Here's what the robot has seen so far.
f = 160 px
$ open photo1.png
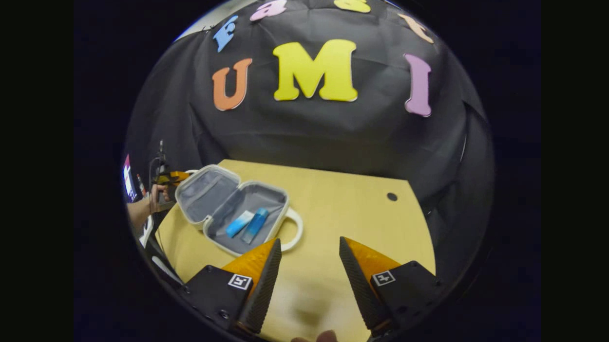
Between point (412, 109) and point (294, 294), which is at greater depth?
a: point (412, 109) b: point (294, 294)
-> a
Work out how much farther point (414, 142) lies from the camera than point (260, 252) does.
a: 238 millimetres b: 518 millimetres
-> b
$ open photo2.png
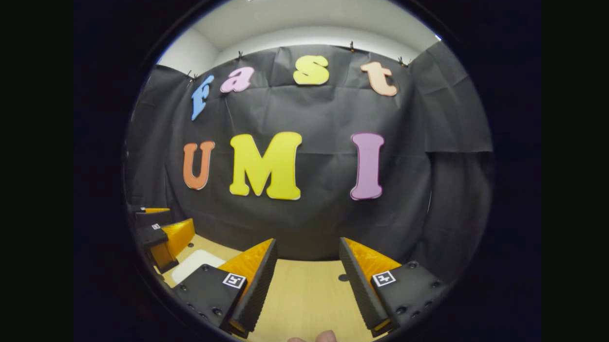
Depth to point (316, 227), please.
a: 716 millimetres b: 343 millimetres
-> a
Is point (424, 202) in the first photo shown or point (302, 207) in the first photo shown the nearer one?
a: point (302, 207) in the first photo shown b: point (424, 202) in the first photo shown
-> a
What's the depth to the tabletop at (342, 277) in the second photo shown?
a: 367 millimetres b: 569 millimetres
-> b
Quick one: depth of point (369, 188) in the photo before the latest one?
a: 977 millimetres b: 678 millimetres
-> b
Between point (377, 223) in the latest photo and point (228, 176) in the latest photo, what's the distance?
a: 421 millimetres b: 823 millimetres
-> b
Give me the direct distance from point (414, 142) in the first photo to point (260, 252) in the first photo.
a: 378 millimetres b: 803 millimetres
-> b
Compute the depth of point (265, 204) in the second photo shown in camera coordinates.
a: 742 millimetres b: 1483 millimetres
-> a
